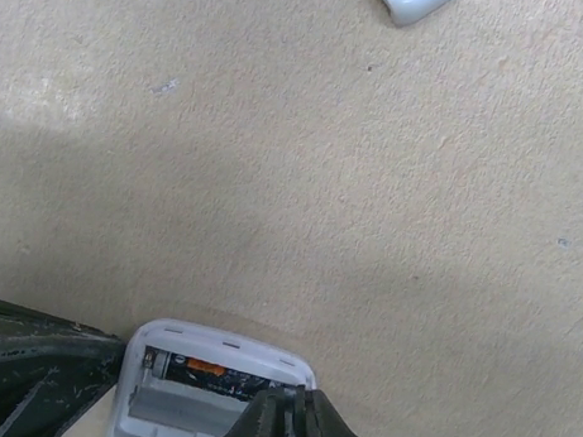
Query: Say whether the dark battery at (192,368) is left of the gripper.
Result: Yes
Query: Say whether the remote at (153,431) is left of the gripper.
Result: Yes
